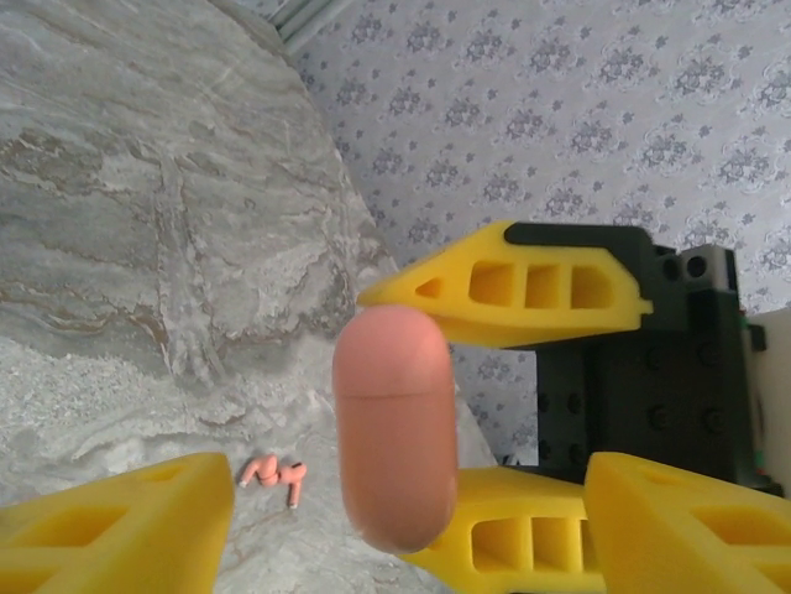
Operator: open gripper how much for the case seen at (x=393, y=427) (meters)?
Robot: ~0.020 m
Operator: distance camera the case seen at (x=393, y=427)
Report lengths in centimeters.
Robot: ~7.7 cm
